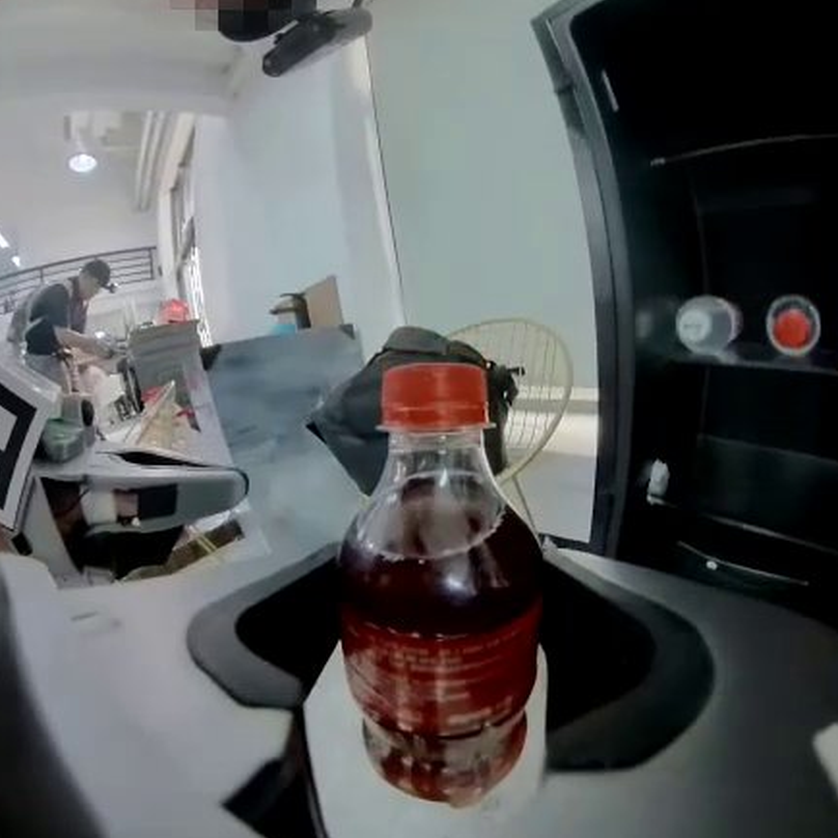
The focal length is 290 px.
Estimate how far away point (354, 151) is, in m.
0.922
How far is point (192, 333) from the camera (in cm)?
169.8
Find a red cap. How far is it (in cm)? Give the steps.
Location: (433, 394)
Edge pixels: (381, 396), (485, 396)
Apparent size = 485 - 381 = 104 px
Physical size ≈ 3.3 cm
Depth = focal length × physical size / apparent size = 290 × 3.3 / 104 = 9.2 cm
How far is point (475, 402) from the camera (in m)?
0.090
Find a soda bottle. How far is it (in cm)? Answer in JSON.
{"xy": [437, 597], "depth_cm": 7.3}
